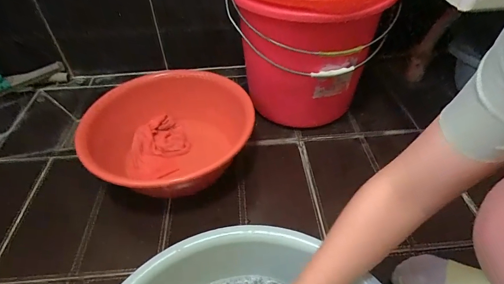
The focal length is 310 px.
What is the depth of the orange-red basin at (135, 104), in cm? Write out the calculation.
Edge pixels: (74, 133), (251, 133)
Actual size ≈ 39.7 cm
Size in pixels = 251 − 74 = 177 px
Depth = focal length × actual size ÷ size in pixels = 310 × 39.7 ÷ 177 = 69.5 cm
